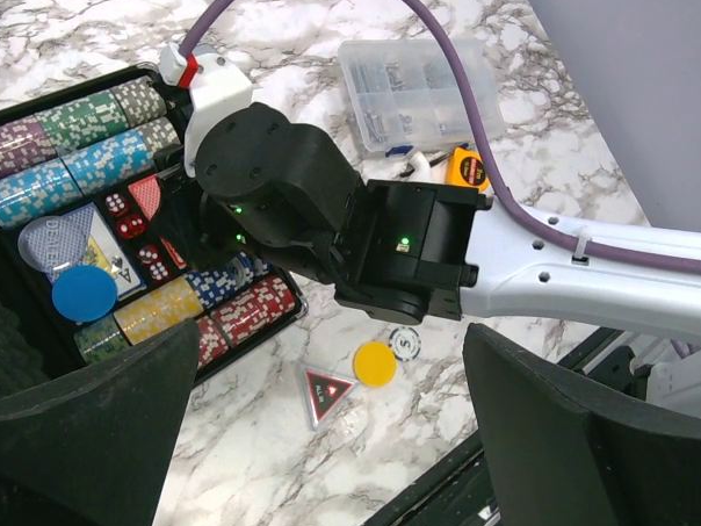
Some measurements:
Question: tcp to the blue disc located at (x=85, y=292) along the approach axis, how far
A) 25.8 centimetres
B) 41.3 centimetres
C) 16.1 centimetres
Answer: C) 16.1 centimetres

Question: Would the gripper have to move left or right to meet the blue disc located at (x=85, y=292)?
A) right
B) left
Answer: B) left

